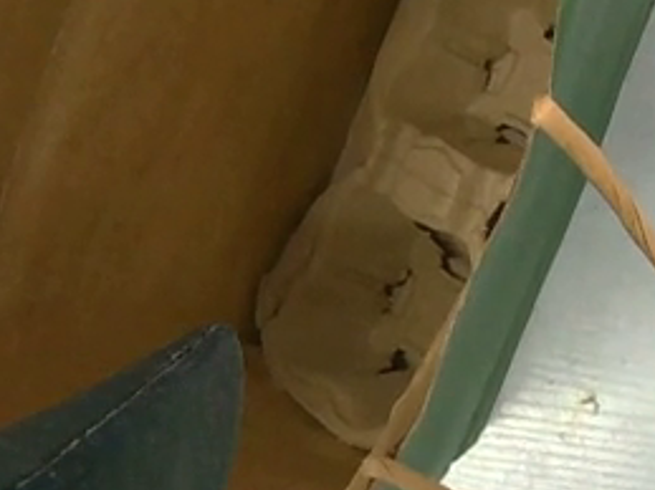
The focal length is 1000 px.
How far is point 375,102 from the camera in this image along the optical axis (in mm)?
424

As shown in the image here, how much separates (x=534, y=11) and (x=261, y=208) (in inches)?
5.45

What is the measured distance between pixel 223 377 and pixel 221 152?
220mm

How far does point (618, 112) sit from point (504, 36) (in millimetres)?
59

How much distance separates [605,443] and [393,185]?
0.482 ft

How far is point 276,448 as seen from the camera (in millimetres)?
366

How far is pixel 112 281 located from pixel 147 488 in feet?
0.716

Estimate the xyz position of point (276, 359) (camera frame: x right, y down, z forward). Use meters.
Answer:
(-0.020, 0.049, 0.434)

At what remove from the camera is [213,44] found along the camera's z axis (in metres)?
0.322

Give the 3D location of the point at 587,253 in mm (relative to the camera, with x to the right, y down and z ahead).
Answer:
(114, 4, 424)

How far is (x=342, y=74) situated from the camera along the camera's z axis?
0.422m

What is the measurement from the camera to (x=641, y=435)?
1.377 ft

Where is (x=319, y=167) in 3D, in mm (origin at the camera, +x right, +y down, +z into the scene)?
(-2, -34, 441)

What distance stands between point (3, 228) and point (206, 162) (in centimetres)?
9.5

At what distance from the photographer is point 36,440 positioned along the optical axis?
0.104 metres

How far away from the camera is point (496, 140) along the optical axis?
41.8cm

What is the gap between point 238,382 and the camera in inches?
6.21

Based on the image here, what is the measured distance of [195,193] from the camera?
1.164ft
